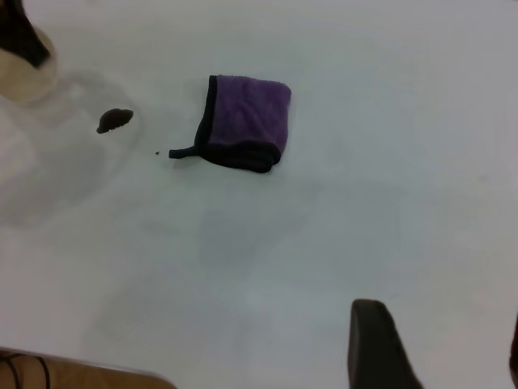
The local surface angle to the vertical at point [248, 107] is 86°.
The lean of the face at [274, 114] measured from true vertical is 66°.
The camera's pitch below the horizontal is 59°.
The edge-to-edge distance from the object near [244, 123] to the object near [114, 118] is 8 centimetres.
